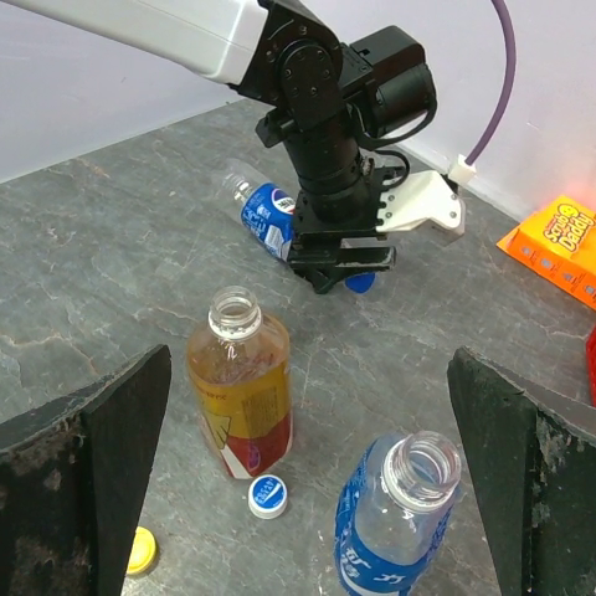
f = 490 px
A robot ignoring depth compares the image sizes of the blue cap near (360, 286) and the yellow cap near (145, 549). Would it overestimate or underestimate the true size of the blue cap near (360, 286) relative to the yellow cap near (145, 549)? underestimate
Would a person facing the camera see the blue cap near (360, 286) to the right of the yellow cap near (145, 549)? no
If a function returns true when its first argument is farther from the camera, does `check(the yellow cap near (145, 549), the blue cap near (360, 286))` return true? no
